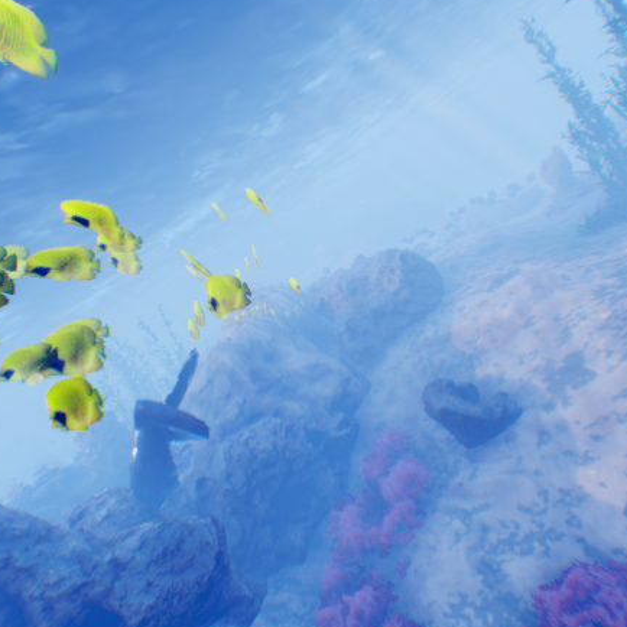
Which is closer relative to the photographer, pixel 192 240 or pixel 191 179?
pixel 191 179

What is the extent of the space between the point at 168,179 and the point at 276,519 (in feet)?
59.1

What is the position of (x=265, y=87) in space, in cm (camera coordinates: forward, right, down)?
(2050, -228, -1049)

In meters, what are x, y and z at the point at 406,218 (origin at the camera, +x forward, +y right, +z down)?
(52.57, 10.34, -10.88)

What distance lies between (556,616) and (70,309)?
40166mm

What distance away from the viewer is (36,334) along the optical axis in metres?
40.0

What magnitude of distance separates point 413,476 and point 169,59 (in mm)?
14333

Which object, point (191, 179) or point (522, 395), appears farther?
point (191, 179)

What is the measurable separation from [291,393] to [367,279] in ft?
18.7

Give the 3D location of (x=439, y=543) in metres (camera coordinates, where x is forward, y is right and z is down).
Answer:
(10.66, 2.67, 4.93)

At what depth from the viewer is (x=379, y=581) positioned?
10951mm

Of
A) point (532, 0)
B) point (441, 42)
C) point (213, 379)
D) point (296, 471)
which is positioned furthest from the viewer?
point (532, 0)

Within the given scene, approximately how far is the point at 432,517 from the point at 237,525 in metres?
4.98

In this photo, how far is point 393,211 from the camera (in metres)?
53.4

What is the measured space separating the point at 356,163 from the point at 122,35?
52478 mm

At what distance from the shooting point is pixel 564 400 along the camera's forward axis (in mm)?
10653

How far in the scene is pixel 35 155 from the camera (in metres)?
14.3

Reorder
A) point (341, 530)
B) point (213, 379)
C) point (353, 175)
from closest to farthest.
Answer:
point (341, 530) → point (213, 379) → point (353, 175)

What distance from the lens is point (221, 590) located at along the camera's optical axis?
930cm

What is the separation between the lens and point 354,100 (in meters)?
31.8

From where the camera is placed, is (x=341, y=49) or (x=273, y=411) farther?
(x=341, y=49)

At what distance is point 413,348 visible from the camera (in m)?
16.3

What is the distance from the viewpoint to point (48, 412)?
188 ft
